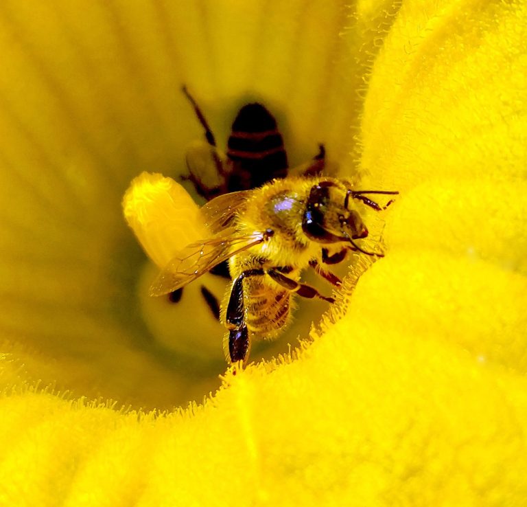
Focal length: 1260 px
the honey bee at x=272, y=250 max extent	1.6 cm
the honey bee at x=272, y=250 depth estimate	7.6 cm
